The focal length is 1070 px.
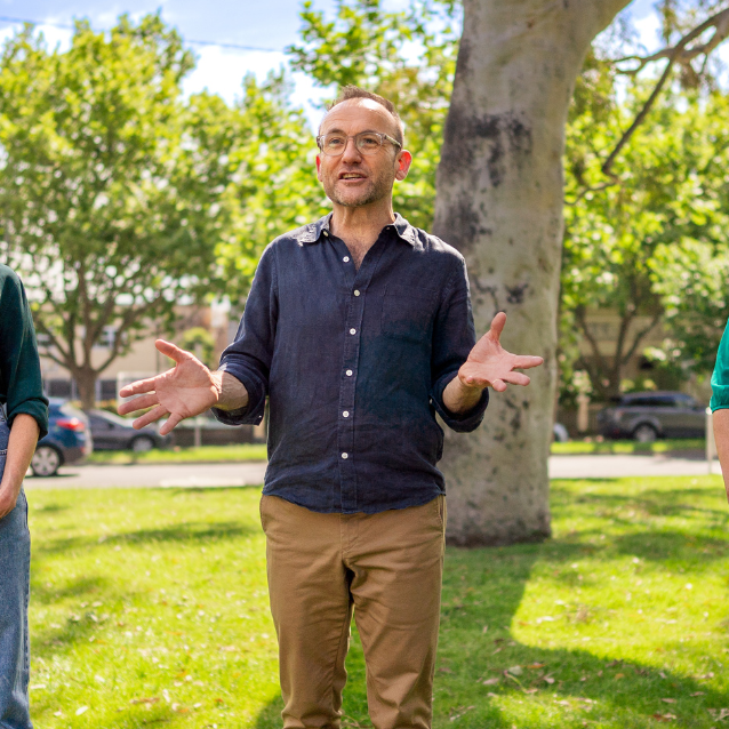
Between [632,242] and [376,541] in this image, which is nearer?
[376,541]

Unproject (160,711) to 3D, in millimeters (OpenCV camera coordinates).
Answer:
(-947, 1611, 4996)

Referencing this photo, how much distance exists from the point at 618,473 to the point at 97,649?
16.1 metres

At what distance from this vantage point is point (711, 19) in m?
11.9

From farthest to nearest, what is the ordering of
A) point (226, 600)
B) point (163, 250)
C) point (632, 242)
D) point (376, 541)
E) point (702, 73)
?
point (163, 250) > point (632, 242) > point (702, 73) > point (226, 600) > point (376, 541)

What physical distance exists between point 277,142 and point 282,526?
17.5m

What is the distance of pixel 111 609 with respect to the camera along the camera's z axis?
6972mm

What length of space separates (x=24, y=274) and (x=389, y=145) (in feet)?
100

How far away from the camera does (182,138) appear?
33.1m

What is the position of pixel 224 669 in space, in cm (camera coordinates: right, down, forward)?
(-73, 159, 562)

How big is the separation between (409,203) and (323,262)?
16581mm

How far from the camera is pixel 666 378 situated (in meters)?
49.3

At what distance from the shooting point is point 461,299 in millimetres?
3220

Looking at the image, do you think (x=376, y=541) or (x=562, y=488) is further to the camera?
(x=562, y=488)

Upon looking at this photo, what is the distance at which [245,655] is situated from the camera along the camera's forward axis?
5903mm

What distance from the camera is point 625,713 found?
480cm

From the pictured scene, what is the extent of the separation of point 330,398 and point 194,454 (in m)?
29.6

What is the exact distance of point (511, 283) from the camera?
325 inches

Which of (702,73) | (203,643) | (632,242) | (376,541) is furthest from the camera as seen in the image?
(632,242)

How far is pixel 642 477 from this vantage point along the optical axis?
15647mm

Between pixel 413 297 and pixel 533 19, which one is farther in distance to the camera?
pixel 533 19

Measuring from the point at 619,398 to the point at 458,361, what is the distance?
36.1 meters

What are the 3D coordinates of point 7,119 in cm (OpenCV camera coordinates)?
(-1009, -693, 3064)
